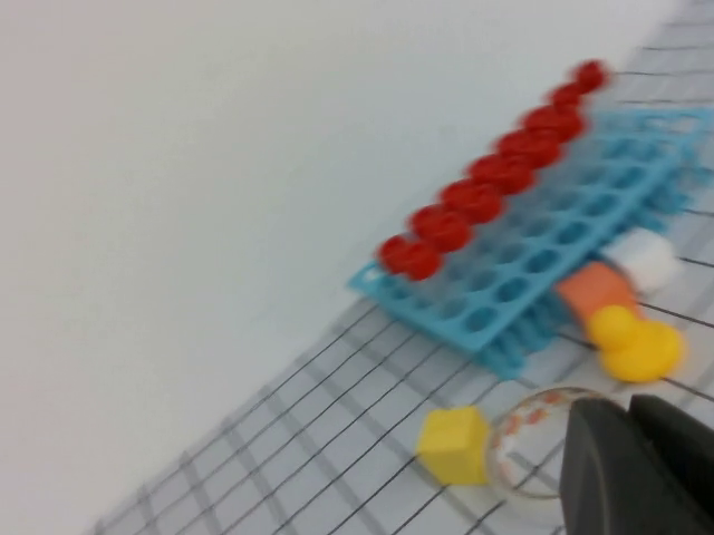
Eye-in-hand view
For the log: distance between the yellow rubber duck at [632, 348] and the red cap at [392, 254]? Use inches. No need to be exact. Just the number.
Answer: 7
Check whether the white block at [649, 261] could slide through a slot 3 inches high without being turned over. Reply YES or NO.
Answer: YES.
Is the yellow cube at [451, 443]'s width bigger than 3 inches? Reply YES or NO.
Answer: NO.
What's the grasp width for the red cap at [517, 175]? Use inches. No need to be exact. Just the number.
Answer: 1
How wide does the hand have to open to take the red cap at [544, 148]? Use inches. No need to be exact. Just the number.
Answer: 1
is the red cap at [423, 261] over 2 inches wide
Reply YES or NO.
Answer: NO.
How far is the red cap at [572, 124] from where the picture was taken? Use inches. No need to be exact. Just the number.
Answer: 20
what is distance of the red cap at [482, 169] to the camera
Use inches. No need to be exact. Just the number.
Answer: 20
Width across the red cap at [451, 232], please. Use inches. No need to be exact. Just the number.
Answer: 1
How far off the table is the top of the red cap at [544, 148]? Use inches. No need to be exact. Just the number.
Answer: 4
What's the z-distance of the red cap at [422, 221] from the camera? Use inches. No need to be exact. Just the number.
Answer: 20
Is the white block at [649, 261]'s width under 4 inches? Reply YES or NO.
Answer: YES.
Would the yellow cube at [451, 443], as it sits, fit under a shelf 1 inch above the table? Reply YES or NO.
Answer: NO.
